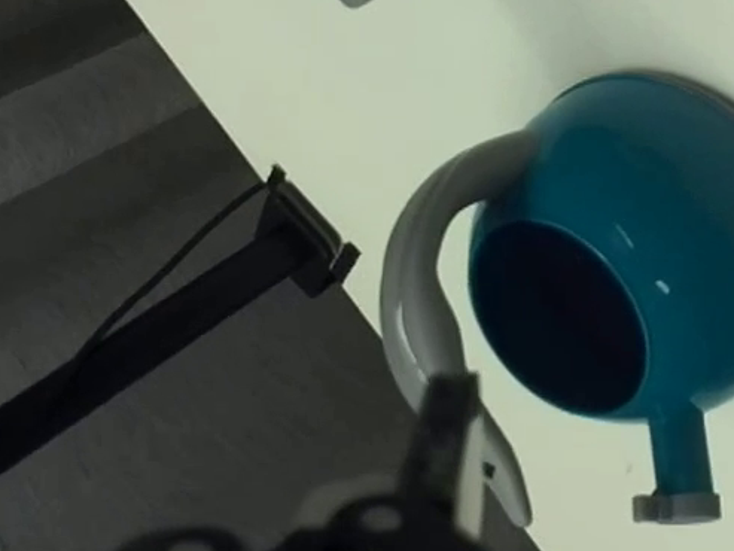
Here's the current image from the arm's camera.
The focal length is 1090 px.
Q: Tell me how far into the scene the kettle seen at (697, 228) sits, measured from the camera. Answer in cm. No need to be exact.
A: about 32 centimetres
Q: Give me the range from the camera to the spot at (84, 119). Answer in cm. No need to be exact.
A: about 73 centimetres
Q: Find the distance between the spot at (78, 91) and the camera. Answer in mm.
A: about 733 millimetres
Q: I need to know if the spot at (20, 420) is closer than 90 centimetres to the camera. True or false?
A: true
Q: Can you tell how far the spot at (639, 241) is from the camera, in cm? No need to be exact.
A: about 32 centimetres
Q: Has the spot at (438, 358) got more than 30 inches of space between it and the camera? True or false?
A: false
